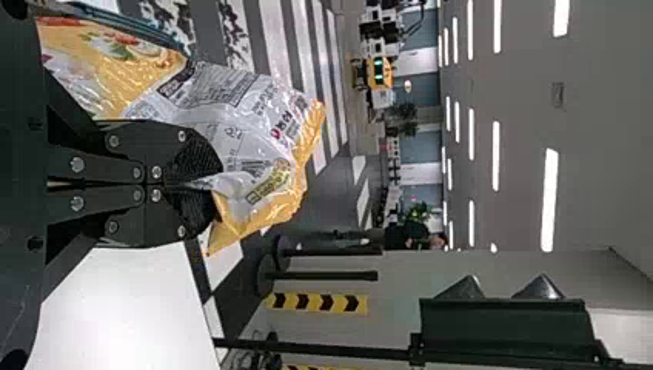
What's the range from the camera to the spot at 562,57? In metres, please. Leave out the unit.
3.32
What is the distance between the camera and the spot at 552,162? In metres, please. Leave out the unit.
3.66
Given the spot at 347,233 and the spot at 522,40, return the one farther from the camera.
spot at 347,233
